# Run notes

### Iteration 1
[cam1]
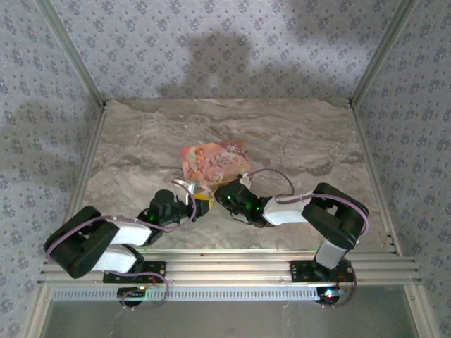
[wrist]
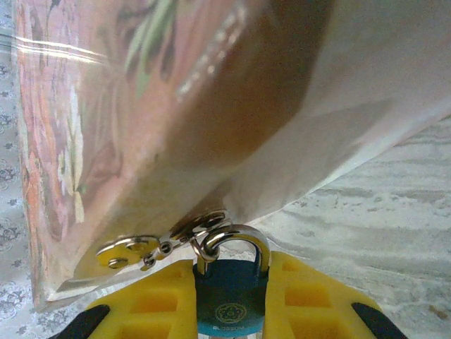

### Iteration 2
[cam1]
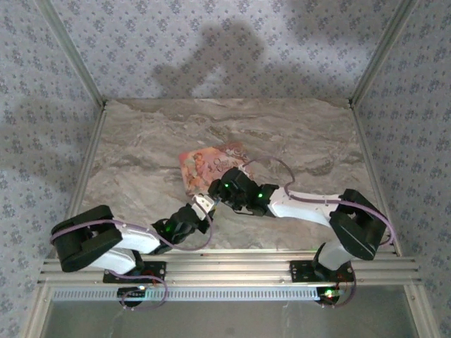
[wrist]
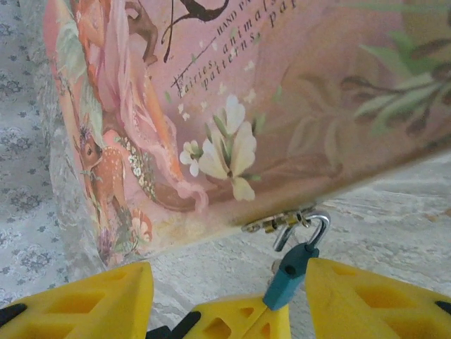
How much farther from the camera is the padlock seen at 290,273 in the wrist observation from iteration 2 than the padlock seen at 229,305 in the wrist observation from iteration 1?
0.031 meters
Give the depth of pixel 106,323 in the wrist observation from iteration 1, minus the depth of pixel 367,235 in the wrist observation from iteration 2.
-0.082 meters
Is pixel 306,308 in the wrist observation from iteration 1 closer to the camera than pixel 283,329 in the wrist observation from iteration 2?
yes
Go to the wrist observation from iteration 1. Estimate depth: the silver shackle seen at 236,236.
0.080 meters
